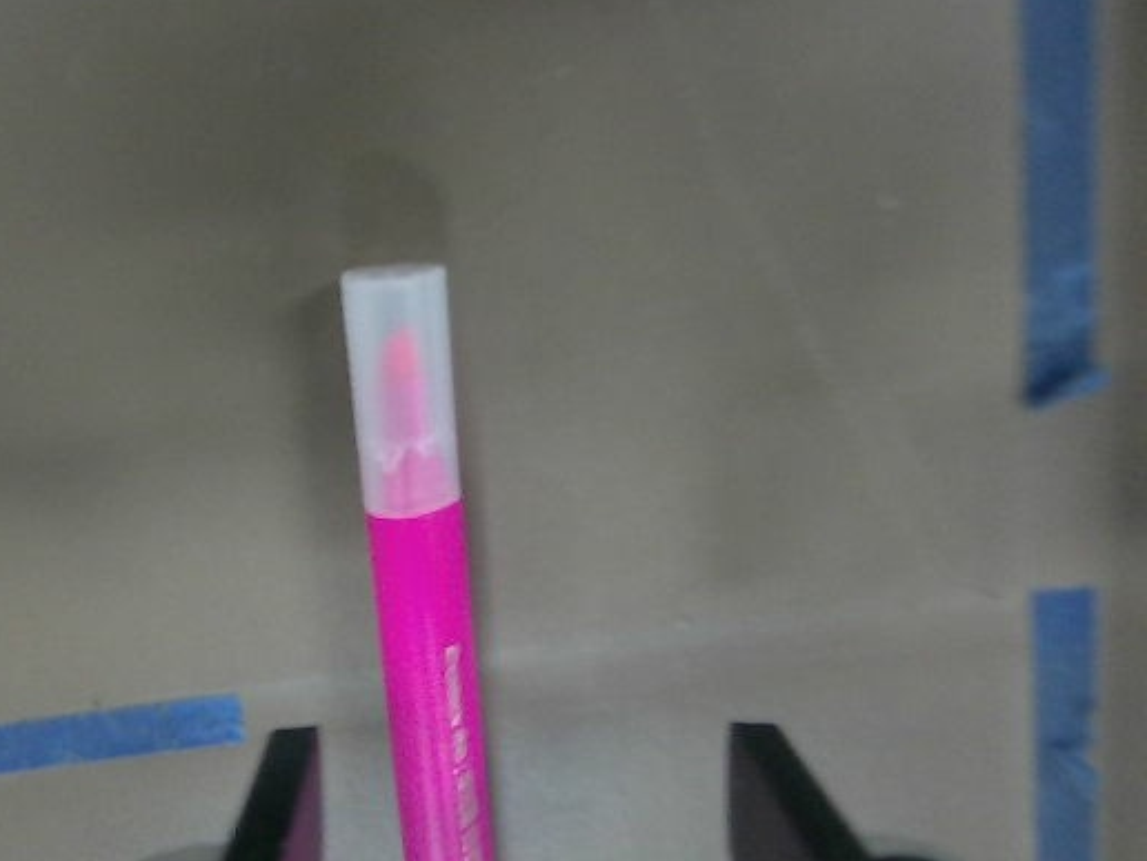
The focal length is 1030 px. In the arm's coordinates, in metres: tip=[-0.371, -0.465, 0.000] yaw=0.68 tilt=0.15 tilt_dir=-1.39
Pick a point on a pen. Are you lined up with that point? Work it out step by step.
Pen: pixel (432, 713)
Going straight down, the gripper lands at: (521, 711)
Gap right in the picture ≈ -0.015 m
Gap up in the picture ≈ 0.006 m
Picture right, in the arm's axes = (cos(yaw), sin(yaw)) = (cos(0.68), sin(0.68)) = (0.778, 0.629)
Picture up, in the arm's axes = (-sin(yaw), cos(yaw)) = (-0.629, 0.778)
Move = gap right · picture right + gap up · picture up = -0.015 · (0.778, 0.629) + 0.006 · (-0.629, 0.778) = (-0.015, -0.005) m
Target = tip + move = (-0.371, -0.465) + (-0.015, -0.005) = (-0.386, -0.470) m
Distance to move = √((-0.015)² + (-0.005)²) = 0.016 m
Lined up (within 0.02 m)? 0.016 < 0.02, so yes
